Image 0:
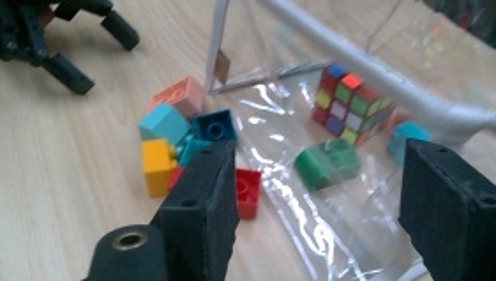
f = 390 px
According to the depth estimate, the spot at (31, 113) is 36.0 centimeters from the camera.
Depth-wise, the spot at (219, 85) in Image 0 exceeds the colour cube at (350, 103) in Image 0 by 6.9 centimeters.
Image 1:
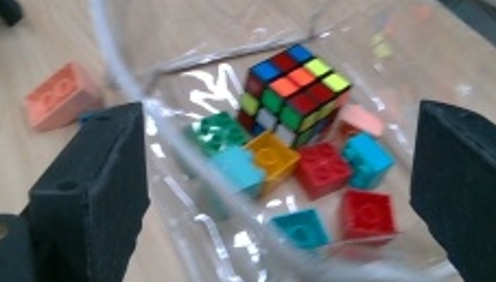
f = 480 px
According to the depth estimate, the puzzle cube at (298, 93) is 32.9 centimeters from the camera.
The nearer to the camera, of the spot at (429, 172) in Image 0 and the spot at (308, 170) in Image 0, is the spot at (429, 172) in Image 0.
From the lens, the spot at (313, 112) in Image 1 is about 32.4 centimeters away.
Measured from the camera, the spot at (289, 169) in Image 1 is 34.0 centimeters away.
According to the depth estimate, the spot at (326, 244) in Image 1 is 30.9 centimeters from the camera.
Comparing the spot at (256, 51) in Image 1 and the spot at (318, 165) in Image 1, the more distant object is the spot at (256, 51) in Image 1.
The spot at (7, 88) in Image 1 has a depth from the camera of 36.1 centimeters.
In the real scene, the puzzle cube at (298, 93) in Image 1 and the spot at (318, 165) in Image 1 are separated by 5.4 centimeters, point to point.
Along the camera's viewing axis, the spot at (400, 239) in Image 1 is 33.8 centimeters out.
